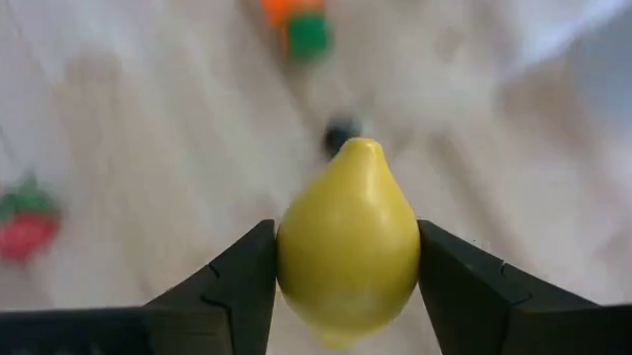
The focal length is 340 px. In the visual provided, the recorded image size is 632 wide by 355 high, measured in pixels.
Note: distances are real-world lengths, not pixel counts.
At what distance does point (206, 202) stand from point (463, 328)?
6.78 inches

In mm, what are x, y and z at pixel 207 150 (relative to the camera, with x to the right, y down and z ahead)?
(-70, -17, 219)

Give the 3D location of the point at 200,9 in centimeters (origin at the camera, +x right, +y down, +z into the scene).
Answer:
(-8.1, -11.7, 23.7)

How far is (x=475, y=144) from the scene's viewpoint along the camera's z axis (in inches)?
9.63

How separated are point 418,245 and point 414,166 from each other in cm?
15.0

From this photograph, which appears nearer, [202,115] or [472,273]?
[472,273]

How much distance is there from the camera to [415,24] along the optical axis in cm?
25.6

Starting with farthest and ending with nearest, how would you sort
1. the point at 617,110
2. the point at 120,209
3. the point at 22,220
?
1. the point at 617,110
2. the point at 120,209
3. the point at 22,220

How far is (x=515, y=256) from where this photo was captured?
0.775 feet

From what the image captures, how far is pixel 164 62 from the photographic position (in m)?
0.227

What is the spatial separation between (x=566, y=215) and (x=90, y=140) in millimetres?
331

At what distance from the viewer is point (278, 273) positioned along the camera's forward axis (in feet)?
0.311

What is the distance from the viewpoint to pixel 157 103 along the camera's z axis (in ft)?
0.726

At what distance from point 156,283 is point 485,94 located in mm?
259

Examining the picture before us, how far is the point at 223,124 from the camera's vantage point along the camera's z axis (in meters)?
0.224

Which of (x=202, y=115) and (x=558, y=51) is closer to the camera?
(x=202, y=115)

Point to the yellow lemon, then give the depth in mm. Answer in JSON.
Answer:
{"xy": [347, 267], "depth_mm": 83}

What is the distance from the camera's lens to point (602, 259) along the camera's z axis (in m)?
0.245
